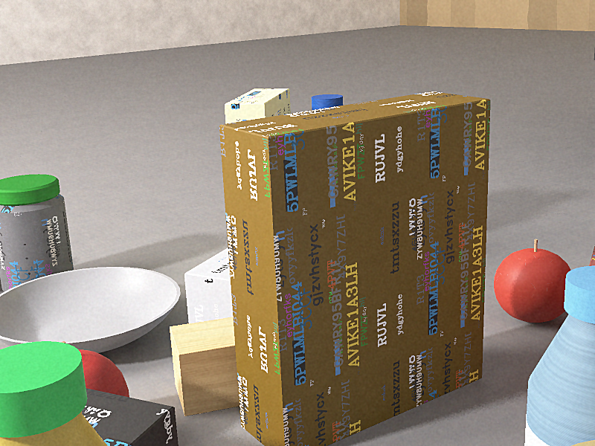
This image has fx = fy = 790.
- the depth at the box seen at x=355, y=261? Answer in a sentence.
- I'd estimate 46.8 centimetres.
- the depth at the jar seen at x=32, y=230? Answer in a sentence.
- I'd estimate 71.7 centimetres.
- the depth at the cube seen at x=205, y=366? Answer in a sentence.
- I'd estimate 52.4 centimetres.
